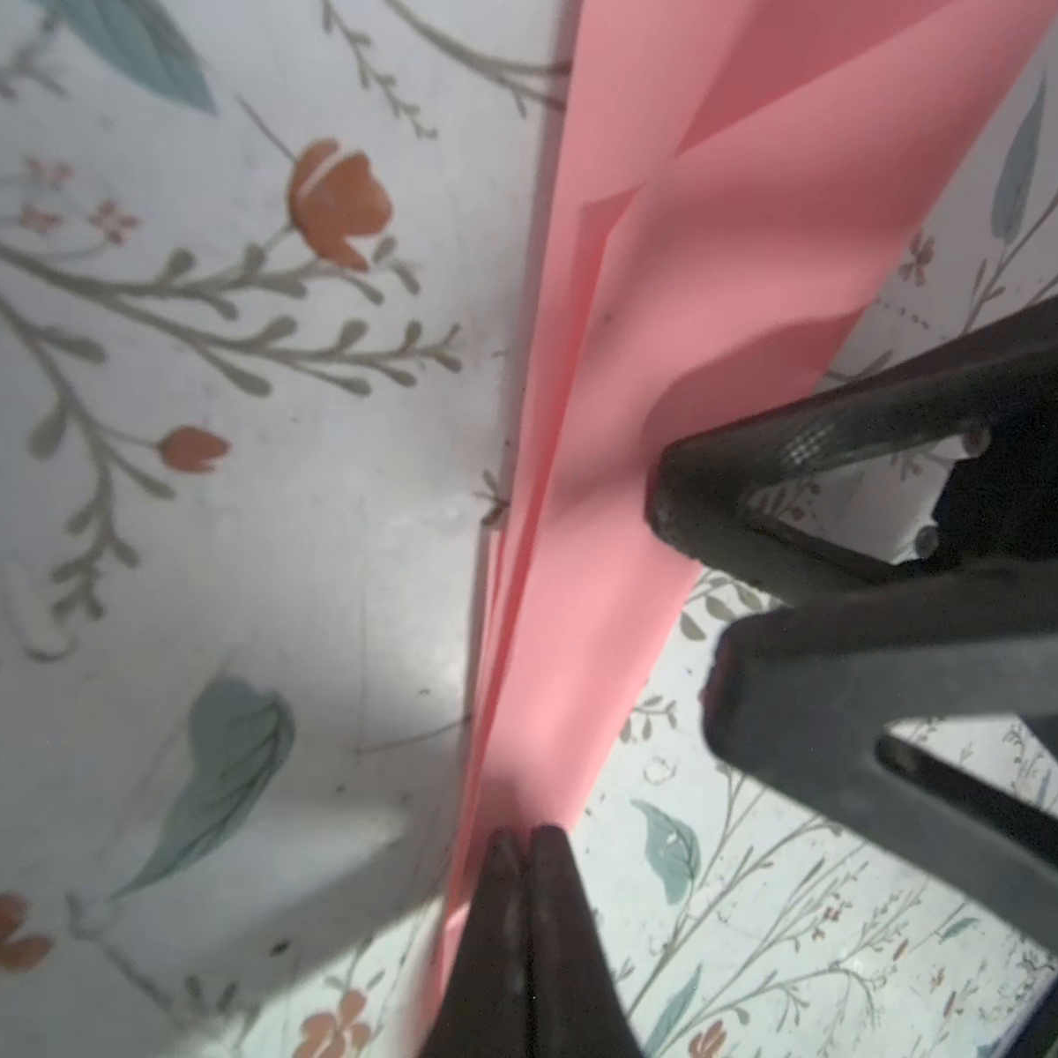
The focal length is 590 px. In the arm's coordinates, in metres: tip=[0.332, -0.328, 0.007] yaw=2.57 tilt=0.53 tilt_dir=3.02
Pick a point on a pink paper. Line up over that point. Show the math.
Pink paper: at (773, 130)
Where the gripper would land: (508, 834)
Offset right in the image ≈ 0.044 m
Offset up in the image ≈ 0.106 m
Image right, in the arm's axes = (cos(yaw), sin(yaw)) = (cos(2.57), sin(2.57)) = (-0.841, 0.541)
Image up, in the arm's axes = (-sin(yaw), cos(yaw)) = (-0.541, -0.841)
Move = offset right × image right + offset up × image up = 0.044 × (-0.841, 0.541) + 0.106 × (-0.541, -0.841) = (-0.094, -0.065) m
Target = tip + move = (0.332, -0.328) + (-0.094, -0.065) = (0.238, -0.393) m
Distance to move = √((-0.094)² + (-0.065)²) = 0.114 m
Already lined up (within 0.02 m)? 0.114 ≥ 0.02, so no
